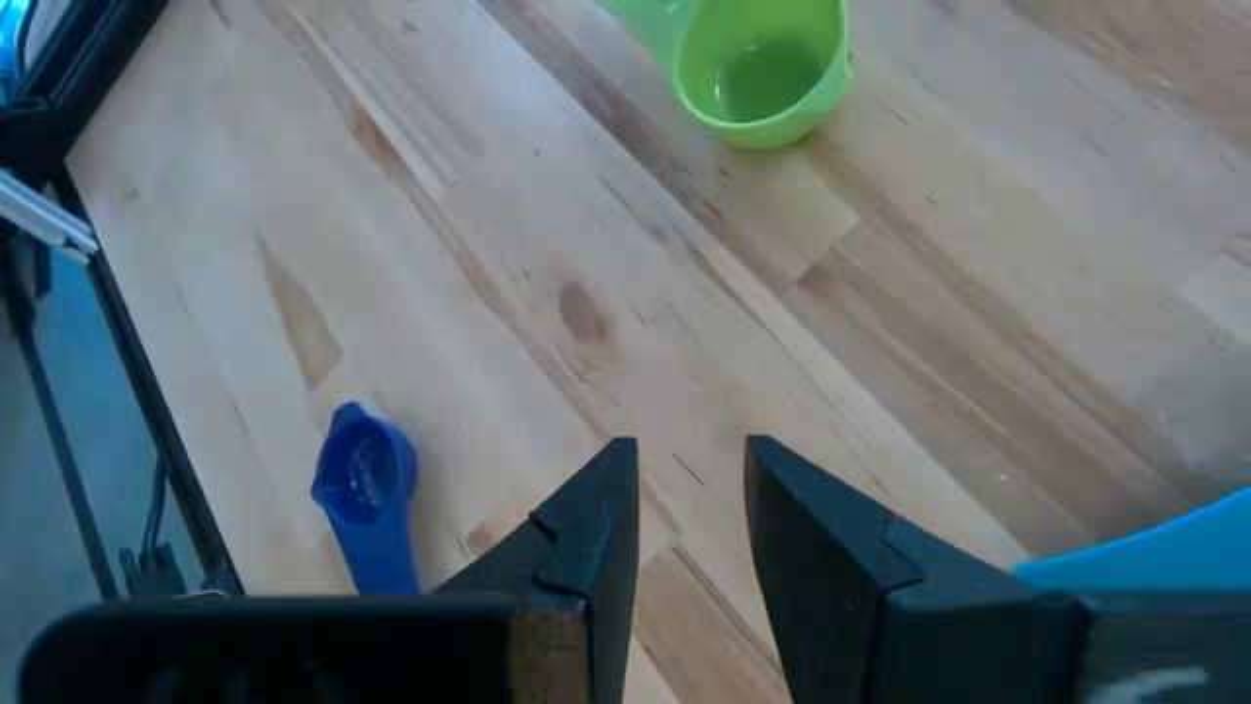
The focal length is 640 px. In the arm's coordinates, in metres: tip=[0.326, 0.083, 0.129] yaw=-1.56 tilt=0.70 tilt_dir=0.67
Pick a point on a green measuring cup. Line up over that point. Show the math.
Green measuring cup: pixel (749, 55)
Going straight down, the gripper lands at: (842, 466)
Offset right in the picture ≈ -0.027 m
Offset up in the picture ≈ 0.168 m
Picture right, in the arm's axes = (cos(yaw), sin(yaw)) = (cos(-1.56), sin(-1.56)) = (0.011, -1.000)
Picture up, in the arm's axes = (-sin(yaw), cos(yaw)) = (1.000, 0.011)
Move = offset right × picture right + offset up × picture up = -0.027 × (0.011, -1.000) + 0.168 × (1.000, 0.011) = (0.168, 0.029) m
Goal = tip + move = (0.326, 0.083) + (0.168, 0.029) = (0.494, 0.112) m
Length of the move = √(0.168² + 0.029²) = 0.170 m
Lined up already (within 0.02 m)? 0.170 ≥ 0.02, so no
